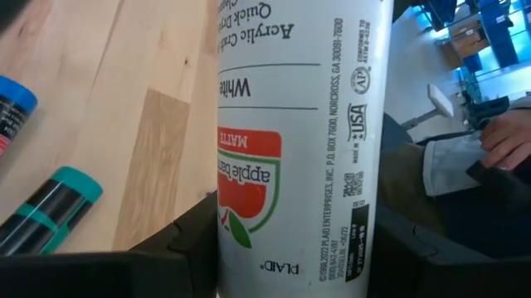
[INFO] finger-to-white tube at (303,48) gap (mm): 67
